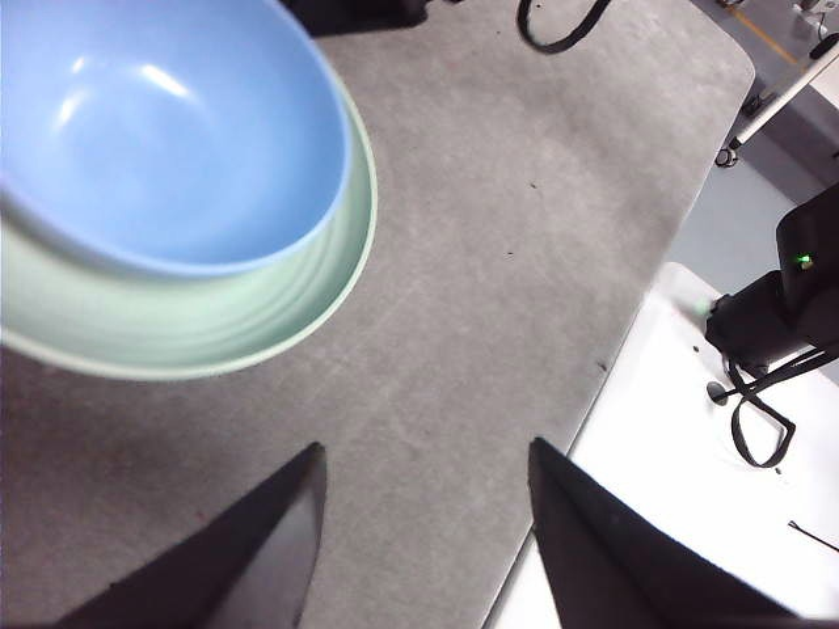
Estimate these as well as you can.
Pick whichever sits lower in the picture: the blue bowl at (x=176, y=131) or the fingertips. the fingertips
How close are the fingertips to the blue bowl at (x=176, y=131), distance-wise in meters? 0.225
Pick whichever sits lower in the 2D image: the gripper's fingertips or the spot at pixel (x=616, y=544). the spot at pixel (x=616, y=544)
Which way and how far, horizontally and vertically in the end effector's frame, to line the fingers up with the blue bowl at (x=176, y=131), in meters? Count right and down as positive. -0.118, -0.054
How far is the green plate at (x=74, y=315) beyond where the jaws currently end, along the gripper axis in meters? 0.119
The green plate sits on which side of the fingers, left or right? left
